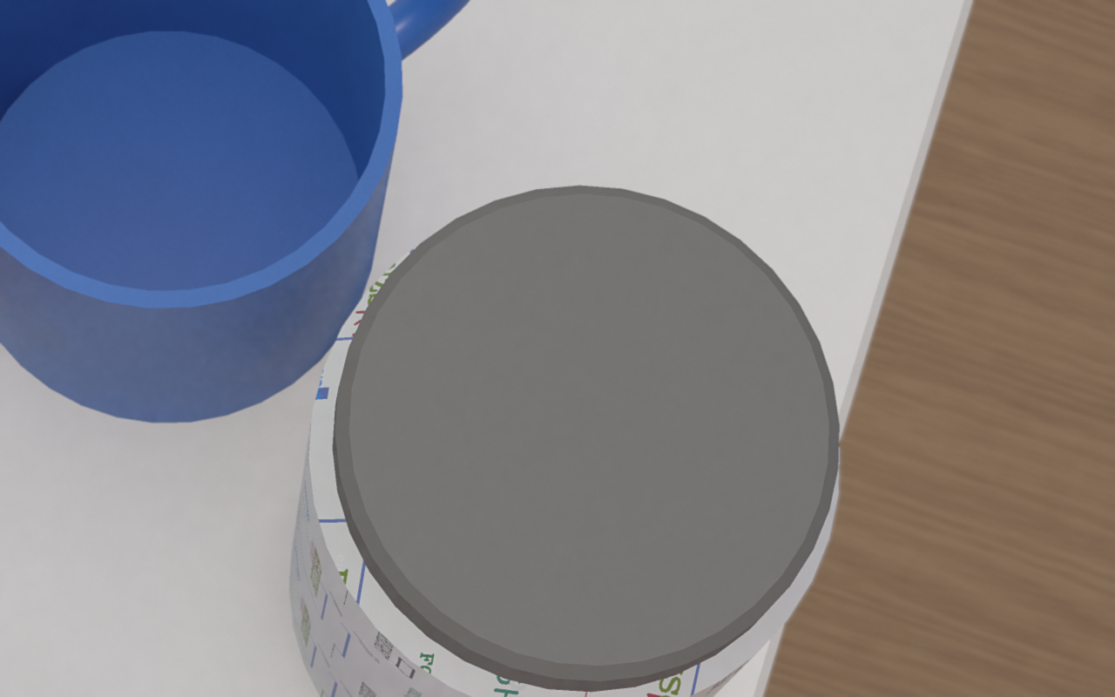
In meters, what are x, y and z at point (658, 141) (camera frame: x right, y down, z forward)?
(0.020, -0.041, 0.681)

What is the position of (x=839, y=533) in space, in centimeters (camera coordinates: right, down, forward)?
(11.7, 7.7, 142.9)

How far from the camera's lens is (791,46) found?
689 millimetres

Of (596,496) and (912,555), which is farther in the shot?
(912,555)

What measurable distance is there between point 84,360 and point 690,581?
15.1 cm

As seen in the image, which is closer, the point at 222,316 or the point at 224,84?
the point at 222,316

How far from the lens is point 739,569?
0.515 m

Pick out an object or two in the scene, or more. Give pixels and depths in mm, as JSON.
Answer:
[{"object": "jar", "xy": [564, 460], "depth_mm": 517}]

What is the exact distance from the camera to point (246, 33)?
66.5 centimetres

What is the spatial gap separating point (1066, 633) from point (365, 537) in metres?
0.951

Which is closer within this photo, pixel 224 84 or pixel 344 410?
pixel 344 410

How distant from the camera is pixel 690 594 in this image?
20.22 inches

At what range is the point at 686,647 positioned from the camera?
1.679 feet

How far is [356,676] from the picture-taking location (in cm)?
58.0

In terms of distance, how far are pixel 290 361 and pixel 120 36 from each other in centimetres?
7.8

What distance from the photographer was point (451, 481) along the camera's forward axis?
51.4 centimetres

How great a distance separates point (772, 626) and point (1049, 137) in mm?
973

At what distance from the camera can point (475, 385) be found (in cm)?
51.8
